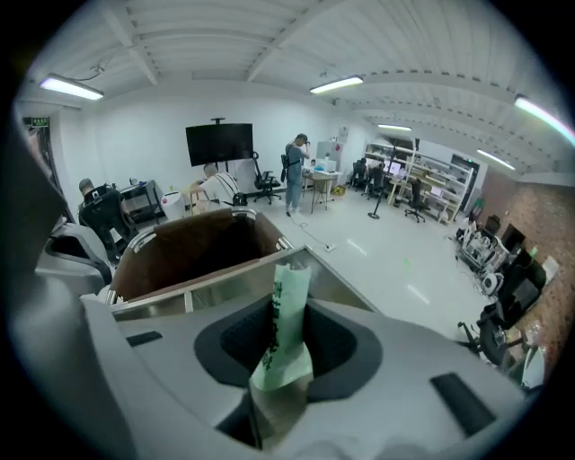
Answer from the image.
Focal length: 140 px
> Is a pale green packet in the frame?
yep
